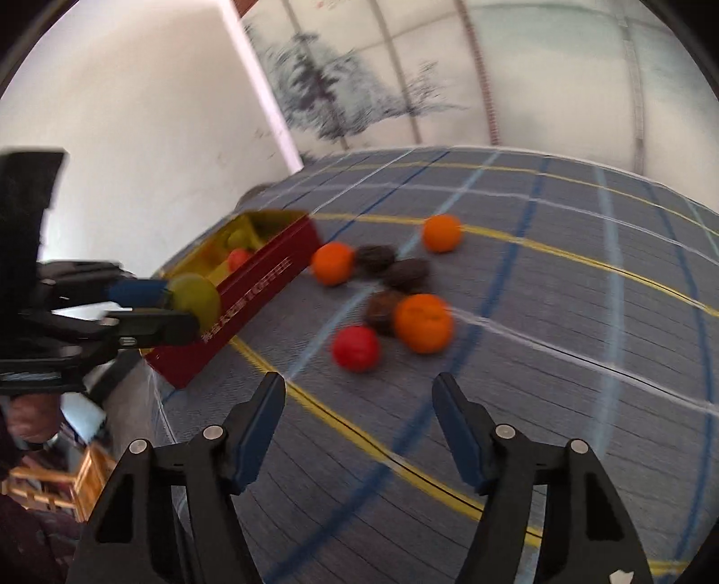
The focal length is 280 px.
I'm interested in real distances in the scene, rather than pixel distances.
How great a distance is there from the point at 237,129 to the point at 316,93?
0.610 m

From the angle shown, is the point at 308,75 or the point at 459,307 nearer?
the point at 459,307

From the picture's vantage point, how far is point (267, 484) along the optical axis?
137mm

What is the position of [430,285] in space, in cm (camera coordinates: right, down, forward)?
(6.0, -1.6, 22.1)

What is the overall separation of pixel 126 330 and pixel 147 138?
180.7 centimetres

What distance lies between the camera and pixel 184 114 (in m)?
1.156

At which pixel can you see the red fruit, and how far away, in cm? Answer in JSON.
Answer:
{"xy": [356, 348], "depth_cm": 16.8}

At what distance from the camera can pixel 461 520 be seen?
0.315 ft

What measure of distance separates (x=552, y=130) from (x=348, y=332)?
874 mm

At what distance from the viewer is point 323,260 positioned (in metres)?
0.246

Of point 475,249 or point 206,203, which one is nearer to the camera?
point 475,249

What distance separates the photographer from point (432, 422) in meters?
0.141

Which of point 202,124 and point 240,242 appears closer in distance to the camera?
point 240,242

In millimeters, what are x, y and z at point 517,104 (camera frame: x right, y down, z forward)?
(483, -602, 563)

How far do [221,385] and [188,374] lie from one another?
1.87 inches

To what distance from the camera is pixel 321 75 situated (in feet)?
3.613

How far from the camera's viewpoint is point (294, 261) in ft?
0.949

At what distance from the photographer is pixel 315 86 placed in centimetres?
117.9
